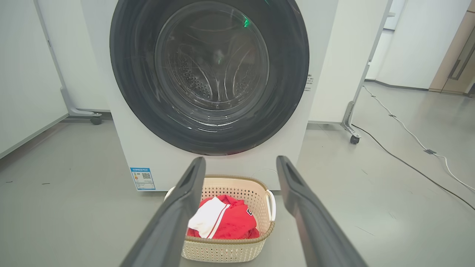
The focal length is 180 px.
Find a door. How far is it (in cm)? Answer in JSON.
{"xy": [289, 74], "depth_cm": 47.4}
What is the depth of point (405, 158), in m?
1.052
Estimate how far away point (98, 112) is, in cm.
106.9
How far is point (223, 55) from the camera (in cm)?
50.3
